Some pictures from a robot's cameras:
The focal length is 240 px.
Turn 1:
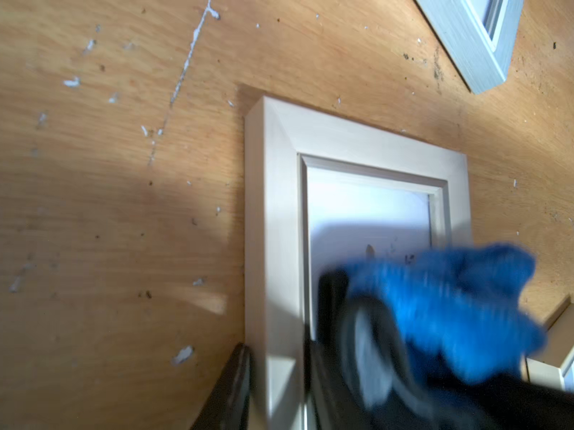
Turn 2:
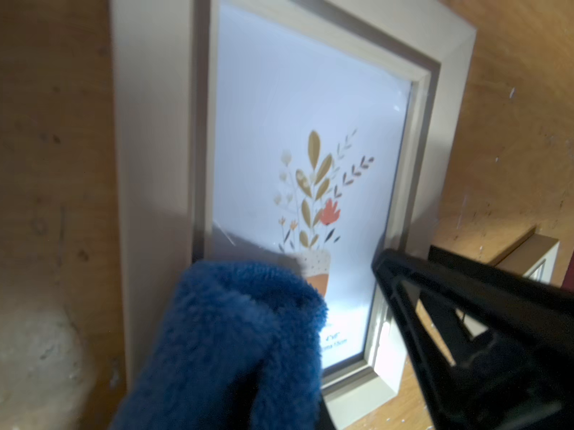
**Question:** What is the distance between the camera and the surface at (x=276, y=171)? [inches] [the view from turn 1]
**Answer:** Somewhere near 3.6 inches.

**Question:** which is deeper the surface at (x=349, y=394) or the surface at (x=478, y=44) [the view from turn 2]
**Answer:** The surface at (x=478, y=44) is further.

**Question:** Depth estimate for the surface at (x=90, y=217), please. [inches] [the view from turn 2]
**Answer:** It's 2.7 inches away.

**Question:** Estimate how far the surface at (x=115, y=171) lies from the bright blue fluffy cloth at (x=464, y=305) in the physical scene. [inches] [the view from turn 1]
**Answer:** Close to 5.3 inches.

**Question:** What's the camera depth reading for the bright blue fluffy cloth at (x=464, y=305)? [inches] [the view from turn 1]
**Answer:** It's about 3.8 inches away.

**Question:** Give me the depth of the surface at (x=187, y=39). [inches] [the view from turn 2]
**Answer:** Around 2.5 inches.

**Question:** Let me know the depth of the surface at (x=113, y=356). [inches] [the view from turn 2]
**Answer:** Maybe 3.2 inches.

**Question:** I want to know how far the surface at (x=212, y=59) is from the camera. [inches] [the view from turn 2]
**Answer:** Maybe 2.7 inches.

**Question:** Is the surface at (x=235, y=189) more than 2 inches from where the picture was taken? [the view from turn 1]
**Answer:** yes

